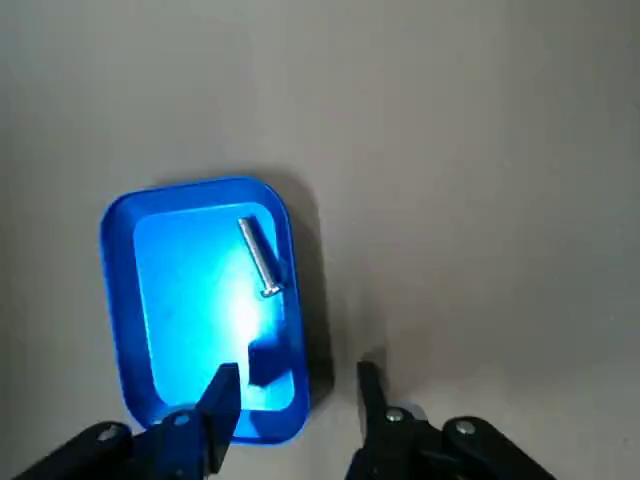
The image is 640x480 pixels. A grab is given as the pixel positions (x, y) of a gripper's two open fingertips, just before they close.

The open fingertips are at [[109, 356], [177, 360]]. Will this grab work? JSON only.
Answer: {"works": true}

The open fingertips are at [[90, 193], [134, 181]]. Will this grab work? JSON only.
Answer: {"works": false, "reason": "slips"}

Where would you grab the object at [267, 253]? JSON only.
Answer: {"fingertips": [[96, 322], [182, 317]]}

